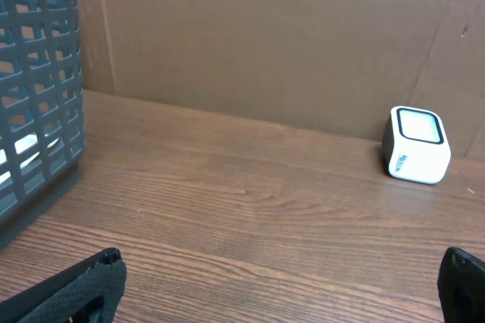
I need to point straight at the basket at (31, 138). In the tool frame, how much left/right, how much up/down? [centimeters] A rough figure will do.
Shift 23cm to the left and 3cm down.

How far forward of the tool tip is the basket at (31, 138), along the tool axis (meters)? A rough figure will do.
About 0.19m, forward only.

